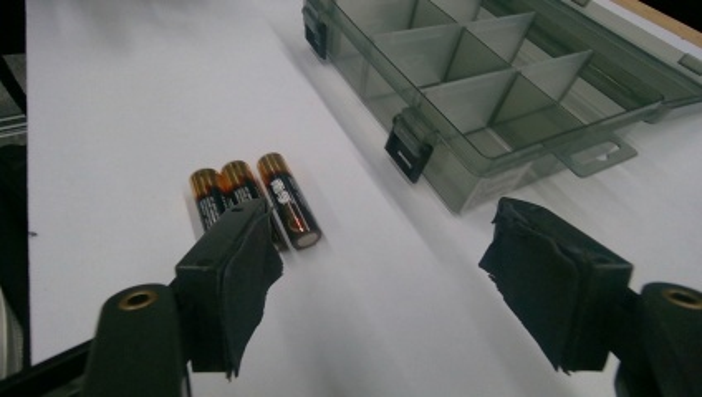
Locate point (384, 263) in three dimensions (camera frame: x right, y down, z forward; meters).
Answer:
(0.015, 0.029, 0.162)

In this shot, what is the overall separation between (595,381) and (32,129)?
0.937ft

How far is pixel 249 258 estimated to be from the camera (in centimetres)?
7.8

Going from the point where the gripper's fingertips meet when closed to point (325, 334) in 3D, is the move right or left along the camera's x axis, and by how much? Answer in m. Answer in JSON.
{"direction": "left", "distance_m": 0.019}

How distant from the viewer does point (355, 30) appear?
0.201 metres

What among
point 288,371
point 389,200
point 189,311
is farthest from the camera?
point 389,200

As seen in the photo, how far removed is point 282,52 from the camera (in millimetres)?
255

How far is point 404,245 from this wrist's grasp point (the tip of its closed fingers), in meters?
0.060

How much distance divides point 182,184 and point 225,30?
0.147 meters

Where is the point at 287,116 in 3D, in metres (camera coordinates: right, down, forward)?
(-0.038, -0.049, 0.214)

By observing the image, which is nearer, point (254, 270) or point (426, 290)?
point (254, 270)

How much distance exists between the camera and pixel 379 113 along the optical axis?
21.0 cm

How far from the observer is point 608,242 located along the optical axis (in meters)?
0.181

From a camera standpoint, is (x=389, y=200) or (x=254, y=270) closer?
(x=254, y=270)

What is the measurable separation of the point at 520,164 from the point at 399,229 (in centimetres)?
6.2

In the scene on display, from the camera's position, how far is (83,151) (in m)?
0.182

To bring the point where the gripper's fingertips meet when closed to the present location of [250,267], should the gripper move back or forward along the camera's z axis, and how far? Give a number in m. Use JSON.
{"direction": "back", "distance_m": 0.033}

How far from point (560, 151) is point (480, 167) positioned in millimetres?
48

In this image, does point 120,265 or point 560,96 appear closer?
point 120,265

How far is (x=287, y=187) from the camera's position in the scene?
0.164 meters

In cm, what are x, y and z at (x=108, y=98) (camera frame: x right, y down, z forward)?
(-14.1, -5.8, 20.8)

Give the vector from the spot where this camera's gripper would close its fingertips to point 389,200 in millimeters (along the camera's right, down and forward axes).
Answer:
(11, -5, 71)

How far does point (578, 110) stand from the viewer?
23.7cm

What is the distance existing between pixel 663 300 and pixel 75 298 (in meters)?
0.178

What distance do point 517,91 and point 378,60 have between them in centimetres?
7.8

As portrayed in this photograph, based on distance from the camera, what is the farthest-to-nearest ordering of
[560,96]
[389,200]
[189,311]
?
1. [560,96]
2. [389,200]
3. [189,311]

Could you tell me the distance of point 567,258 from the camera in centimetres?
7.0
